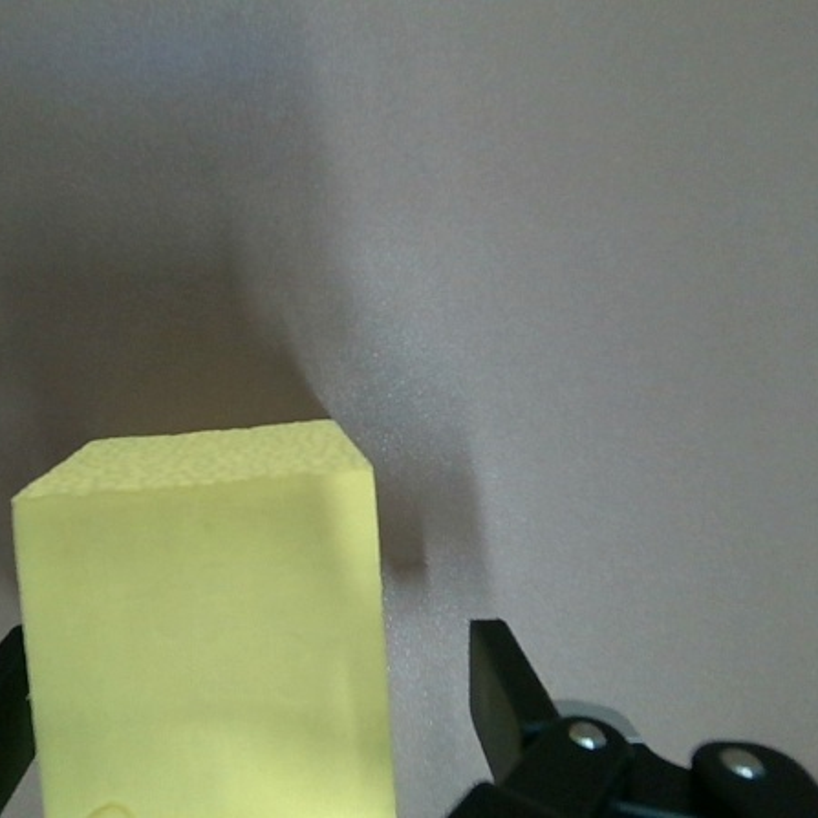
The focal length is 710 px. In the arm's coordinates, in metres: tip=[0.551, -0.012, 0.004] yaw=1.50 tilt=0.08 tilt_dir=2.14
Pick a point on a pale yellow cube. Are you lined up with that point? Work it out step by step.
Pale yellow cube: pixel (207, 626)
Where the gripper would land: (262, 639)
Error right in the image ≈ -0.009 m
Error up in the image ≈ 0.023 m
Image right, in the arm's axes = (cos(yaw), sin(yaw)) = (cos(1.50), sin(1.50)) = (0.071, 0.997)
Image up, in the arm's axes = (-sin(yaw), cos(yaw)) = (-0.997, 0.071)
Move = error right × image right + error up × image up = -0.009 × (0.071, 0.997) + 0.023 × (-0.997, 0.071) = (-0.024, -0.007) m
Target = tip + move = (0.551, -0.012) + (-0.024, -0.007) = (0.527, -0.019) m
Distance to move = √((-0.024)² + (-0.007)²) = 0.025 m
Lined up (within 0.02 m)? 0.025 ≥ 0.02, so no
